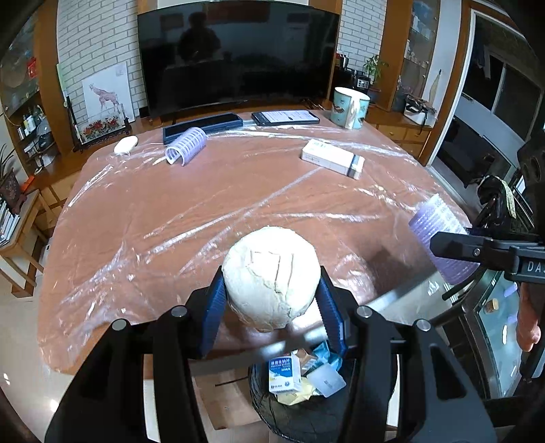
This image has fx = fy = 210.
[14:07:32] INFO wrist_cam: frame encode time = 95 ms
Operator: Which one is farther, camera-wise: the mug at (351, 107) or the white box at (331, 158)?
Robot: the mug
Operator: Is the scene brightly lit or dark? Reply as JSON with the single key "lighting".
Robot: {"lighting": "bright"}
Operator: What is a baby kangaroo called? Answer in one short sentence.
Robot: A baby kangaroo is called a joey.
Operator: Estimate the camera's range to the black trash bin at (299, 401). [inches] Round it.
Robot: about 12 in
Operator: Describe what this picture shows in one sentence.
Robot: A gripper with blue fingers holds a crumpled white ball in front of a brown table covered in clear plastic, with a bin below and a large TV behind.
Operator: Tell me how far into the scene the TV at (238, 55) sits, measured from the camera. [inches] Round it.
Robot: about 37 in
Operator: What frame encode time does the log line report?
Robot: The log line reports a frame encode time of 95 ms.
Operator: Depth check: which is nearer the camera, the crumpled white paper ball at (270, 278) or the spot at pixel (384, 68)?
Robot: the crumpled white paper ball at (270, 278)
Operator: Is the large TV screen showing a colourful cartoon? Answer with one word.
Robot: No
